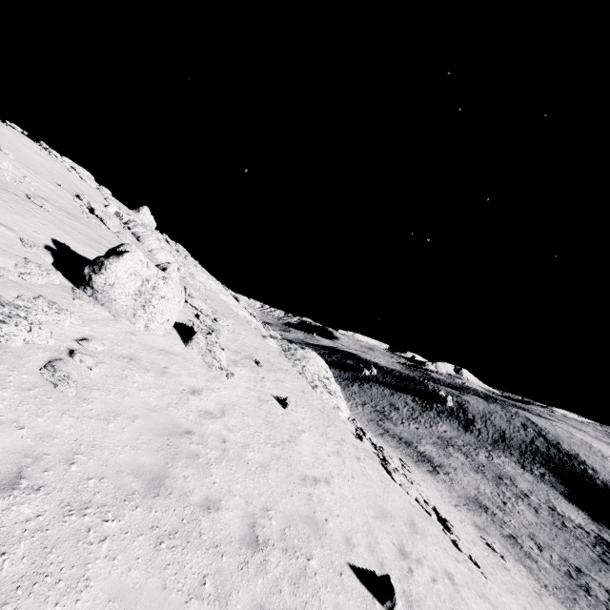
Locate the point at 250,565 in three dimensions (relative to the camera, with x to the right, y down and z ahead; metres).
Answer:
(-0.99, 4.72, 5.52)

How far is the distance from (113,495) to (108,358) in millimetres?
4069

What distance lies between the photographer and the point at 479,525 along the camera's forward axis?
30656 millimetres

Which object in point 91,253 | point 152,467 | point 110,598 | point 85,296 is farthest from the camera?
point 91,253

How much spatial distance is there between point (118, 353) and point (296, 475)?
21.0 ft

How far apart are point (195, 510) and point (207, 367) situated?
6.61 meters

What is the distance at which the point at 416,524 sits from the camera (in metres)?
13.0

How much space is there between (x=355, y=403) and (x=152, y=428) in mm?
65241

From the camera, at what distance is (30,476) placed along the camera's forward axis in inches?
175

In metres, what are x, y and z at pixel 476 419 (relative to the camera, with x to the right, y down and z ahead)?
(42.28, 28.38, 75.38)

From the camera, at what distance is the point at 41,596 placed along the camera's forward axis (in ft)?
11.3

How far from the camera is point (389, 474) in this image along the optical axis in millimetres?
17344

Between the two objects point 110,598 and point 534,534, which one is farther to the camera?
point 534,534

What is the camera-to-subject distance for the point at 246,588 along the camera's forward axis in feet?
16.7

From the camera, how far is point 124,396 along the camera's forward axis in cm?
732

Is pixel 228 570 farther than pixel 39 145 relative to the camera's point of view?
No

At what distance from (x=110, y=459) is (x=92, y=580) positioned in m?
2.02

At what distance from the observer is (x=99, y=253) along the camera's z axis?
14422 mm

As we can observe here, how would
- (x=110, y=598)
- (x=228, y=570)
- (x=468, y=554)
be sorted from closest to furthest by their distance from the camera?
(x=110, y=598), (x=228, y=570), (x=468, y=554)

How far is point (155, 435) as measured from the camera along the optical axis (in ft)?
22.6

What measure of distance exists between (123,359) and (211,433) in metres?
3.20

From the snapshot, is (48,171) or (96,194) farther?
(96,194)

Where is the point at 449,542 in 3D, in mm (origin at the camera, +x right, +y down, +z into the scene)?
(7216, 11884, 15242)
